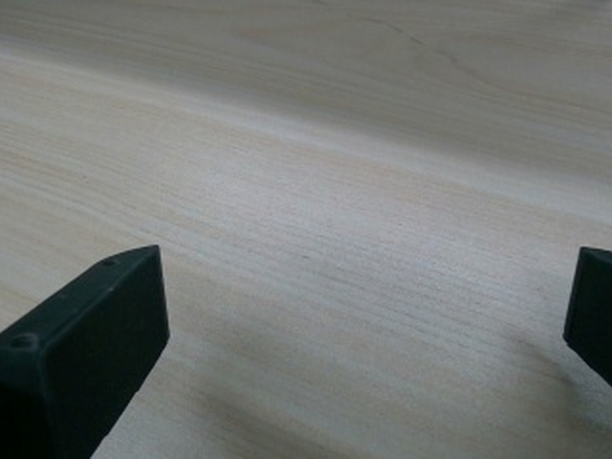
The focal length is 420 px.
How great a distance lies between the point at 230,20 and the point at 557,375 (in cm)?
26.3

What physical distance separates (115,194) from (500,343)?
6.88 inches

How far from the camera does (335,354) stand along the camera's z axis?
0.468 ft

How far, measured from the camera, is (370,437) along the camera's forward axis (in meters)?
0.127

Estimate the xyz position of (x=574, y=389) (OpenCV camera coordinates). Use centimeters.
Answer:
(8.4, 5.0, 12.6)

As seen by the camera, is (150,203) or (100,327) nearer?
(100,327)

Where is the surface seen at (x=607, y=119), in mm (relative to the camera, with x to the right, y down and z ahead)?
(138, -50, 182)

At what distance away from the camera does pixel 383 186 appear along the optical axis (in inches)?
7.03

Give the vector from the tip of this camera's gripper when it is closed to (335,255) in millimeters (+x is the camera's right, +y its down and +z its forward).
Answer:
(-3, 4, 51)

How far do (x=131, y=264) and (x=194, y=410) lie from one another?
77 mm

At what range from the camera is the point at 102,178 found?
0.205m

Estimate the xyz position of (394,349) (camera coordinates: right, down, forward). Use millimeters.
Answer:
(31, 41, 141)

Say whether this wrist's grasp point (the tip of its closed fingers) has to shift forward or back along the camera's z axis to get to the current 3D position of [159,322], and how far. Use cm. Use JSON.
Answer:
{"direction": "back", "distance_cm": 1.9}

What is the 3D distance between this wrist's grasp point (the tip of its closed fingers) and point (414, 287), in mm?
49

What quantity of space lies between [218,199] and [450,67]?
139mm

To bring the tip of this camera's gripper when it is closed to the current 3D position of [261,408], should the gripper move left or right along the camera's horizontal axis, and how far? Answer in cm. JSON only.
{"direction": "left", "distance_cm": 2.9}

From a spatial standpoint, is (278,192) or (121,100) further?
(121,100)

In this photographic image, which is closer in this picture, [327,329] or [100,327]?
[100,327]

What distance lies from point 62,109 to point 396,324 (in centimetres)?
21.8

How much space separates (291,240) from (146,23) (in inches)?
8.05

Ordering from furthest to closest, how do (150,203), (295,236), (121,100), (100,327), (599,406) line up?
1. (121,100)
2. (150,203)
3. (295,236)
4. (599,406)
5. (100,327)

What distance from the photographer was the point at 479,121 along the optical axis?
192mm

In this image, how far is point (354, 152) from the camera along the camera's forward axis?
0.191 metres

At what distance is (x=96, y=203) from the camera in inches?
7.74

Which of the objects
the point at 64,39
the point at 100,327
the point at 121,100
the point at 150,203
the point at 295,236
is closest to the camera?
the point at 100,327

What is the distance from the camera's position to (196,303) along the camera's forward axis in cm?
16.1

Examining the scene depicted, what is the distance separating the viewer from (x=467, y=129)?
190mm
